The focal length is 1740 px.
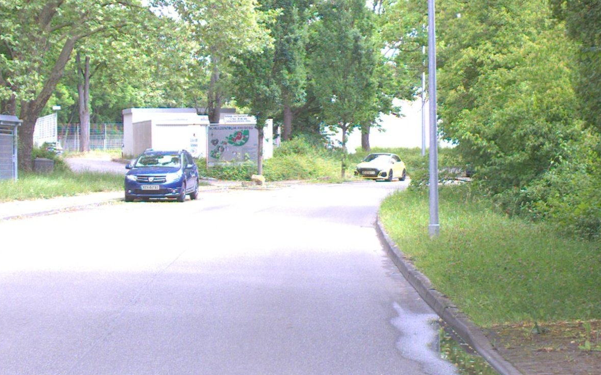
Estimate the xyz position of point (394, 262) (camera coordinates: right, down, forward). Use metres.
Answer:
(1.39, 1.09, 25.64)

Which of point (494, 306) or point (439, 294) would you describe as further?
point (439, 294)

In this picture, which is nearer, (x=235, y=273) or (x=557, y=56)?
(x=235, y=273)

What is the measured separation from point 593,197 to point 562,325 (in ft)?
47.0

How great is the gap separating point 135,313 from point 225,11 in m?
44.1

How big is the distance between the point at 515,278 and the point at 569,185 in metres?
12.9

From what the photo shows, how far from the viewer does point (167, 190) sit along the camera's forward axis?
4988 cm

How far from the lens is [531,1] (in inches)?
1488

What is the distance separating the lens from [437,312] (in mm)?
17285

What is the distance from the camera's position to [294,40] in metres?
68.1

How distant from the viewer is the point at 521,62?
32.3 m

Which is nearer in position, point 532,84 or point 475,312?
point 475,312

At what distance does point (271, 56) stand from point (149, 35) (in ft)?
32.1

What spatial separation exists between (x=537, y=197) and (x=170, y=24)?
1166 inches

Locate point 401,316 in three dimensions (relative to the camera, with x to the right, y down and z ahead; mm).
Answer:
(976, 1245, 16863)

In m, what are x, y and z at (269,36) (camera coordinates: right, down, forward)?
(-1.13, -5.48, 63.45)

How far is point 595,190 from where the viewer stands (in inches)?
1094

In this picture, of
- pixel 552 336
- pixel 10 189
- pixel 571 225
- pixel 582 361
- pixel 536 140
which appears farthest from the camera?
pixel 10 189

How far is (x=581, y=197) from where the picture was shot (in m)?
28.9

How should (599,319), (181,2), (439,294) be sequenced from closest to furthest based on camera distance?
1. (599,319)
2. (439,294)
3. (181,2)

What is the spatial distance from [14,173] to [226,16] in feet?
31.0

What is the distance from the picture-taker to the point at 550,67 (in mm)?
32032

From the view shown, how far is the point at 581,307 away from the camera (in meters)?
15.7
